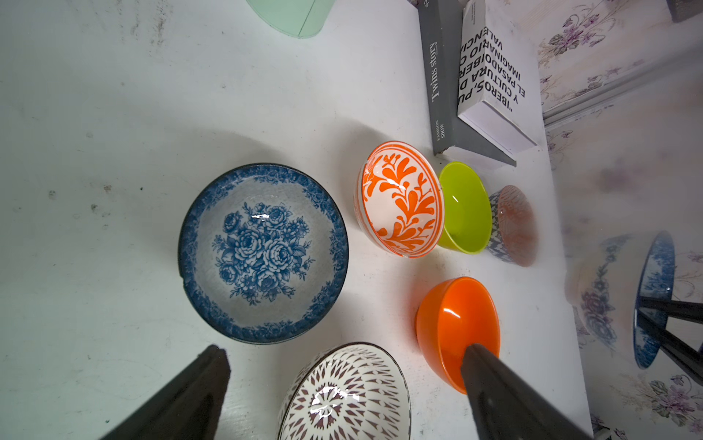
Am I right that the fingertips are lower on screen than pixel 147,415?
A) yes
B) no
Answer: B
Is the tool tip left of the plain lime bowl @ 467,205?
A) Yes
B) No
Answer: A
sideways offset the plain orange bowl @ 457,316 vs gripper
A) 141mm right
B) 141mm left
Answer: A
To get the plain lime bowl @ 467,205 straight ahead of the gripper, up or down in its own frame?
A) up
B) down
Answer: B
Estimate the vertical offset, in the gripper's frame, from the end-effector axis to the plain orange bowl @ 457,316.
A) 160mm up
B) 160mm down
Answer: B
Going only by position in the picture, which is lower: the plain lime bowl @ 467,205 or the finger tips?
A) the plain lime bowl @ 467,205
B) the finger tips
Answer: B
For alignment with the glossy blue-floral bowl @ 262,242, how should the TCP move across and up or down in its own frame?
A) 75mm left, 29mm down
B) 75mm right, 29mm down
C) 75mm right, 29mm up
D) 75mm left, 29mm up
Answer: A
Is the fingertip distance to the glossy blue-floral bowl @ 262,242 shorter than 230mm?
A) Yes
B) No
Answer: A
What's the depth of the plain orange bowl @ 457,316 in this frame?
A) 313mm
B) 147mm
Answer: A
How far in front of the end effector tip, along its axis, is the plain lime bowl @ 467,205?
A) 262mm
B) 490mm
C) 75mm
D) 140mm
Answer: A
